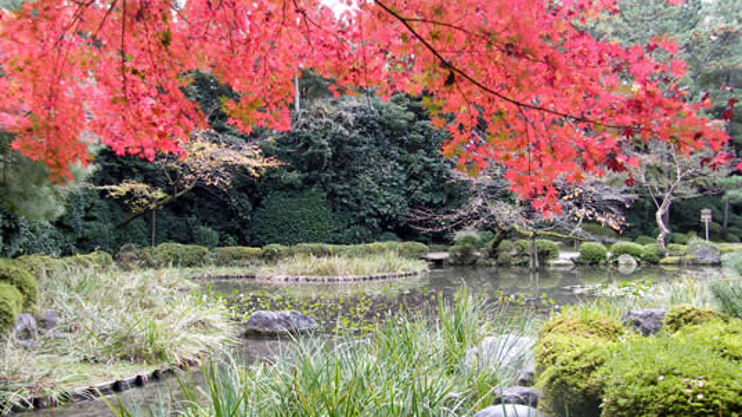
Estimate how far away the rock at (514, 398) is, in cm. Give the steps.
Endpoints: (495, 393), (539, 397)
Physical size ≈ 26.3 cm
Apparent size = √((539 - 495)² + (397 - 393)²) = 44 px
Focal length ≈ 530 px
Distance = focal length · physical size / apparent size = 530 · 26.3 / 44 = 316.8 cm
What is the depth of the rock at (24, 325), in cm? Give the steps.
Endpoints: (26, 312), (26, 339)
Physical size ≈ 27.0 cm
Apparent size = 339 - 312 = 27 px
Distance = focal length · physical size / apparent size = 530 · 27.0 / 27 = 530.0 cm
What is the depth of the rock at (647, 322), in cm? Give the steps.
Endpoints: (623, 322), (663, 322)
Physical size ≈ 33.2 cm
Apparent size = 663 - 623 = 40 px
Distance = focal length · physical size / apparent size = 530 · 33.2 / 40 = 439.9 cm
